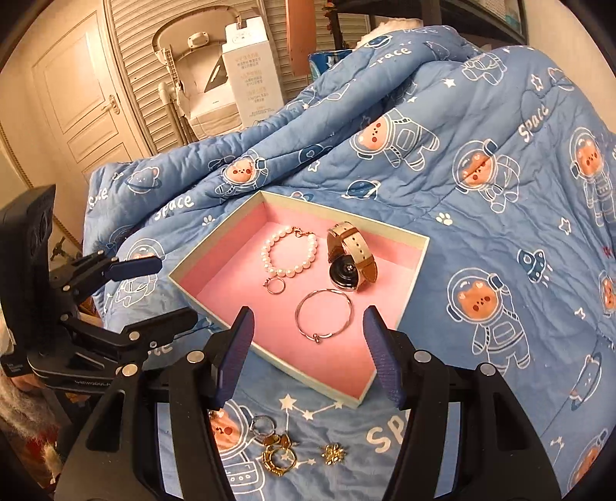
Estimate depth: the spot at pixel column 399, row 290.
0.214 meters
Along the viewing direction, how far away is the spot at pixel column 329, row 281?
0.234 meters
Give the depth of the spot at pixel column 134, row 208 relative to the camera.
0.293 meters
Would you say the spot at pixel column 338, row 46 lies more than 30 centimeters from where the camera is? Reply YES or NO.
YES
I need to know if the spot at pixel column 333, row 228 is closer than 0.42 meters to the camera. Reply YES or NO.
YES
